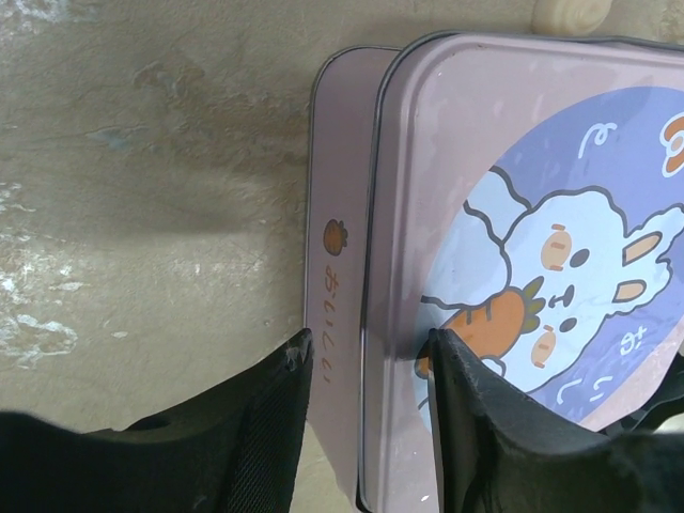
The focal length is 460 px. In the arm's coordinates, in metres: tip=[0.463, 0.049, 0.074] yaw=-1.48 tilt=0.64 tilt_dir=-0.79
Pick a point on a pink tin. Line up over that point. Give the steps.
Pink tin: pixel (540, 168)
Going straight down, the gripper lands at: (380, 338)
Gap right in the picture ≈ 0.049 m
Gap up in the picture ≈ 0.052 m
Picture right, in the arm's axes = (cos(yaw), sin(yaw)) = (cos(-1.48), sin(-1.48)) = (0.091, -0.996)
Picture up, in the arm's axes = (-sin(yaw), cos(yaw)) = (0.996, 0.091)
Move = gap right × picture right + gap up × picture up = 0.049 × (0.091, -0.996) + 0.052 × (0.996, 0.091) = (0.056, -0.044) m
Goal = tip + move = (0.463, 0.049) + (0.056, -0.044) = (0.519, 0.005) m
Length of the move = √(0.056² + (-0.044)²) = 0.071 m
Already lined up (within 0.02 m)? 0.071 ≥ 0.02, so no
